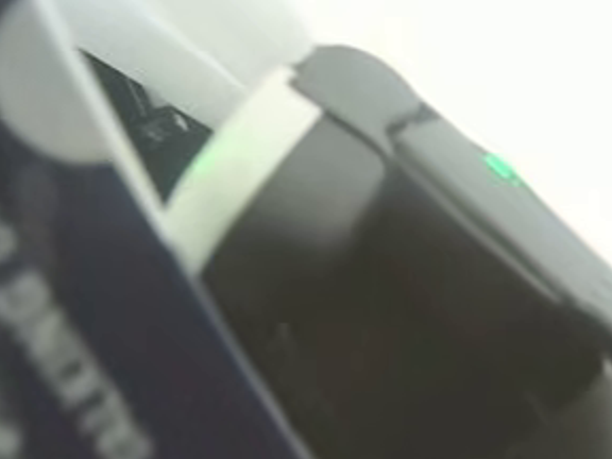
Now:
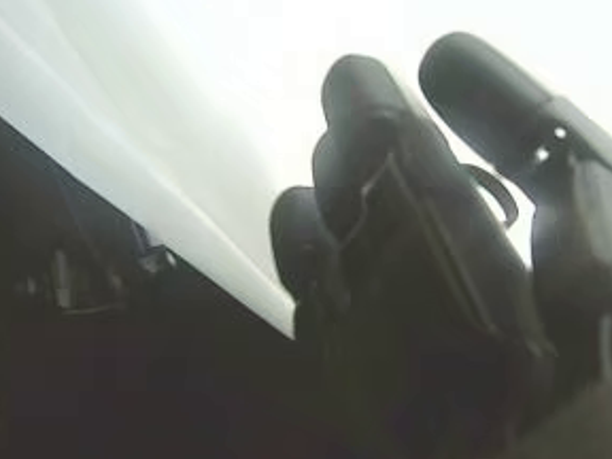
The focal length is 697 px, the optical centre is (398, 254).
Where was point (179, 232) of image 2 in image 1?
[187, 89]
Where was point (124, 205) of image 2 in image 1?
[110, 56]
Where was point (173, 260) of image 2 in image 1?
[183, 122]
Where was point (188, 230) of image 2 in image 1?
[197, 85]
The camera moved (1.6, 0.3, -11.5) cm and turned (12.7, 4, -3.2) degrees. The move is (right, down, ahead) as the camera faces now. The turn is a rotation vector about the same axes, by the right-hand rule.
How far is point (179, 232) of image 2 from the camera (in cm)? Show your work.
In image 1: (187, 89)
Lens distortion: small
Without the rotation = (187, 89) rotated by (-12.7, -4, 3.2) degrees = (145, 232)
Shift in x = 145 − 179 = -34 px
Pixels from centre = 145 − 398 = -253 px
Depth = (focal length × move right − pixels from centre × move ahead) ÷ shift = (697 × 1.6 − (-253) × (-11.5)) ÷ (-34) = (1115.2 − 2909.5) ÷ (-34) = -1794.3 ÷ (-34) = 52.8 cm
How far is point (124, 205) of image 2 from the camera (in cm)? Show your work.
In image 1: (110, 56)
Lens distortion: small
Without the rotation = (110, 56) rotated by (-12.7, -4, 3.2) degrees = (71, 195)
Shift in x = 71 − 124 = -53 px
Pixels from centre = 71 − 398 = -327 px
Depth = (focal length × move right − pixels from centre × move ahead) ÷ shift = (697 × 1.6 − (-327) × (-11.5)) ÷ (-53) = (1115.2 − 3760.5) ÷ (-53) = -2645.3 ÷ (-53) = 49.9 cm
